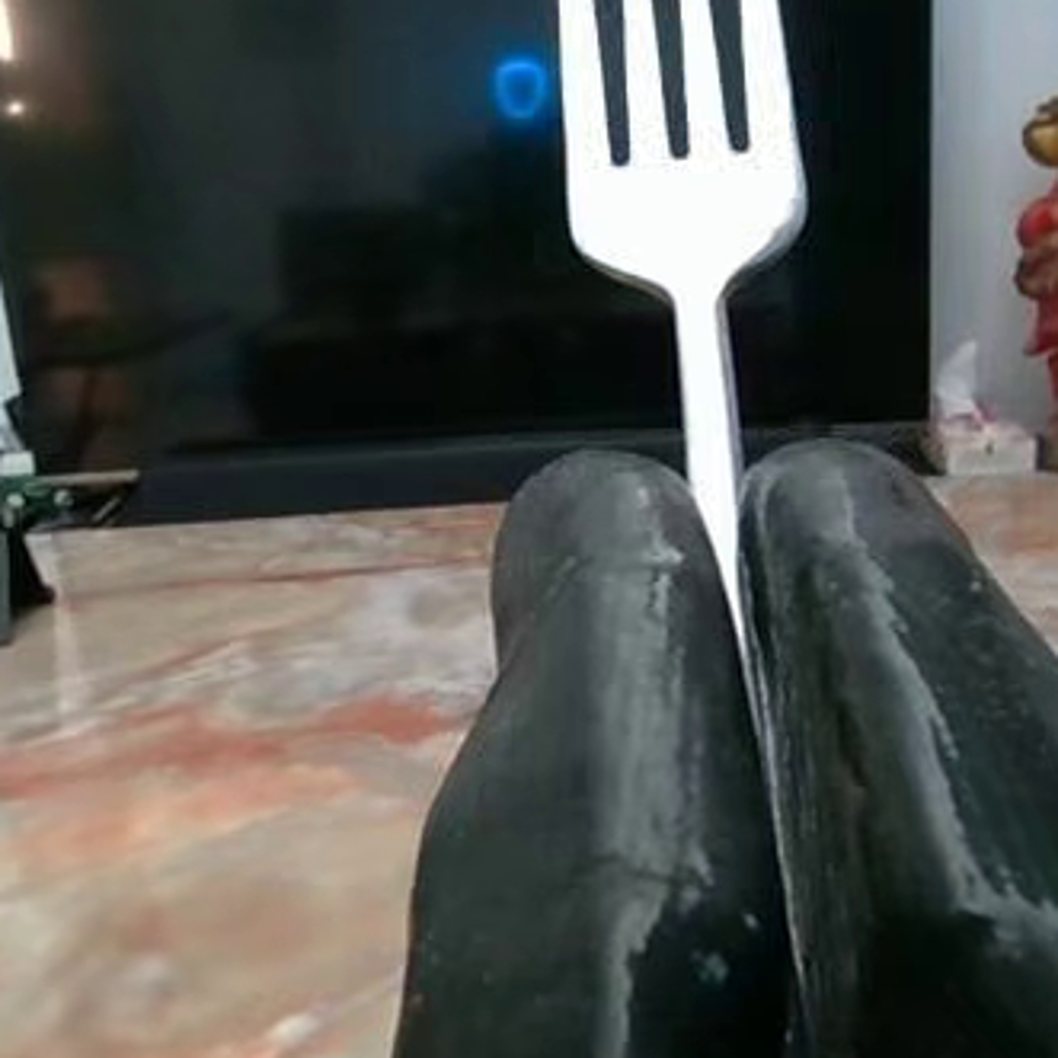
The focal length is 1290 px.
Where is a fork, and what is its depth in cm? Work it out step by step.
Pixel: (672, 225)
Opposite edges: (575, 243), (800, 218)
Apparent size = √((800 - 575)² + (243 - 218)²) = 226 px
Real size ≈ 2.2 cm
Distance from the camera = focal length × real size / apparent size = 1290 × 2.2 / 226 = 12.6 cm
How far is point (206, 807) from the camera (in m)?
0.52
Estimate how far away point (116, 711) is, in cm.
62.0
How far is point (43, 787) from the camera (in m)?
0.55
